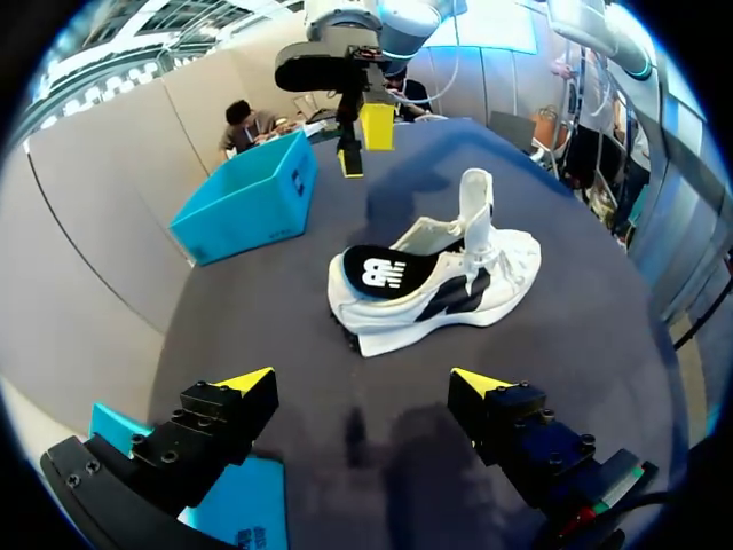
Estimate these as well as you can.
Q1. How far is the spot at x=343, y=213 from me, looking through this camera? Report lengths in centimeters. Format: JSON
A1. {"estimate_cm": 49.4}

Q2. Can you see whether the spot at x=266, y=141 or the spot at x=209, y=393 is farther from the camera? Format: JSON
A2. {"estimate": "spot at x=266, y=141"}

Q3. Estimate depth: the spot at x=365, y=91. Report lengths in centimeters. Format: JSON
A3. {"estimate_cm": 15.4}

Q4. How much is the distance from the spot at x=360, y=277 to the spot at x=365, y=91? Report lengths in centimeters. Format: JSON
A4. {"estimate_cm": 16.8}

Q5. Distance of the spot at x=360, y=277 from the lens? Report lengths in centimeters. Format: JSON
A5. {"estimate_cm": 22.3}

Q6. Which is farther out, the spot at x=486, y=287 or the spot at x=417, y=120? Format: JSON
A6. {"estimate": "spot at x=417, y=120"}

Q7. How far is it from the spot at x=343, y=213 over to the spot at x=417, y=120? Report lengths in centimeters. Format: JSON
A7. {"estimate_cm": 132.0}

